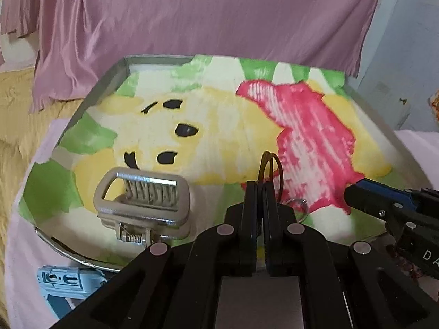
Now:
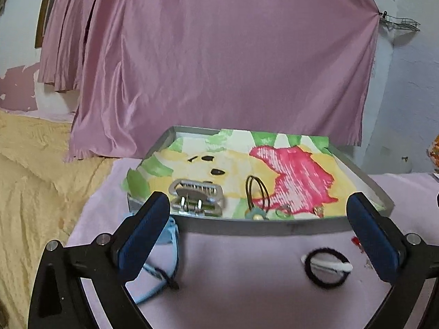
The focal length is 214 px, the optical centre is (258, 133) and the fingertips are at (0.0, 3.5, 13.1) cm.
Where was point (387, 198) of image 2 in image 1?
[423, 176]
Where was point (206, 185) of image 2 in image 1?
[160, 180]
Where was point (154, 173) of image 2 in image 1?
[85, 148]
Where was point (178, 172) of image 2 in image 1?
[124, 137]
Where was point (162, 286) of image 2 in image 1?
out of view
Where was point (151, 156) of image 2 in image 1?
[80, 118]
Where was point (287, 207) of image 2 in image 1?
[300, 199]
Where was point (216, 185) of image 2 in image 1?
[178, 174]
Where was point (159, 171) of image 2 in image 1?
[94, 141]
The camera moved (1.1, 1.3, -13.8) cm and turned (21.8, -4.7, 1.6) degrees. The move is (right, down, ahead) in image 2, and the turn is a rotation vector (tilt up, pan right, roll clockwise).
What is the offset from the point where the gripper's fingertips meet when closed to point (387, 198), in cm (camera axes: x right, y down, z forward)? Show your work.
In image 1: (423, 176)
Lens distortion: too large to triangulate
Estimated depth ≈ 27.0 cm
Right of the camera ≈ 19.6 cm
Down from the camera ≈ 9.9 cm
Offset = (right, down, depth) - fingertips = (19.6, 9.9, 27.0) - (0.0, 3.5, 13.1) = (19.6, 6.4, 13.9) cm
Between the fingers? no
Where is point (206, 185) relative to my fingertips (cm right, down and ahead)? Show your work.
In image 1: (160, 180)
Lens distortion: large, but it has little effect on this depth
With the camera's turn undone = (160, 180) rotated by (-21.8, 4.7, -1.6) degrees = (168, 278)
Disparity in y = 278 - 185 = 93 px
Pixels from centre = 278 - 133 = 145 px
Depth = (focal length · move down - pixels from centre · move ahead) / disparity = (214 · 1.3 - 145 · (-13.8)) / 93 = (278.2 - (-2001)) / 93 = 2279.2 / 93 = 24.5 cm
Right of the camera ≈ -6.2 cm
Down from the camera ≈ 6.3 cm
Offset = (right, down, depth) - fingertips = (-6.2, 6.3, 24.5) - (0.0, 3.5, 13.1) = (-6.2, 2.8, 11.4) cm
Between the fingers? no
